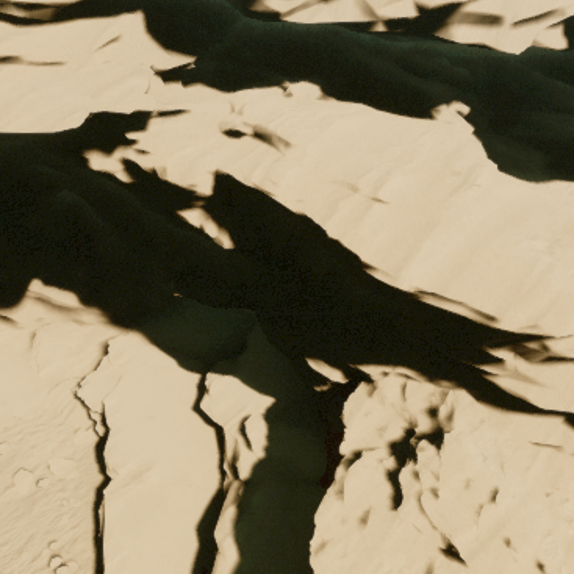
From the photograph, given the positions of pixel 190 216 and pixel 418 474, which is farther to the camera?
pixel 190 216

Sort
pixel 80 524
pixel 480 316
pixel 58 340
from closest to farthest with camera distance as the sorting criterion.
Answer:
pixel 480 316 < pixel 80 524 < pixel 58 340

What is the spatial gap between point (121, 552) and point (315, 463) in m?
6.09

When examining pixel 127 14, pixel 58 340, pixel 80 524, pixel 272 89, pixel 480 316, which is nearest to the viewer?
pixel 480 316

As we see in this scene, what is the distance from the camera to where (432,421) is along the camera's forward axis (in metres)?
12.2

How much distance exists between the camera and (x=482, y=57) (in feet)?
48.8

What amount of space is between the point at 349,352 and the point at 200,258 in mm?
5510

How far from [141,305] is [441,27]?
603 inches

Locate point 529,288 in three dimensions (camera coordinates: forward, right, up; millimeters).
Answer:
(10496, 4800, -83)

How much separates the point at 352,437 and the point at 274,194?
6233 mm

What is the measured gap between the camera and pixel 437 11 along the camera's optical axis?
35.6 feet

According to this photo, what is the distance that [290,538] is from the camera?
505 inches

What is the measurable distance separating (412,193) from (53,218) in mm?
13505

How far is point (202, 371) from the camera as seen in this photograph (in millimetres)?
19677

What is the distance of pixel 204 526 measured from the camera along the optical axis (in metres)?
14.2

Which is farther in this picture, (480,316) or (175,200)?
(175,200)

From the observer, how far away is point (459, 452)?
1098 centimetres

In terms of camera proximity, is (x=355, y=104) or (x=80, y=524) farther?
(x=80, y=524)

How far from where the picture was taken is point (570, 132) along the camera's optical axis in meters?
14.6

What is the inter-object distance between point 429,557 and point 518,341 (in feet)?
15.7

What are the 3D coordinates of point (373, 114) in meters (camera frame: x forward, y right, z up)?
(12.73, 2.03, 4.13)

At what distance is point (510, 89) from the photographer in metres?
15.3

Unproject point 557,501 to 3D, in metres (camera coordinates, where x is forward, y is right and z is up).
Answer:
(10.84, 5.69, -4.59)
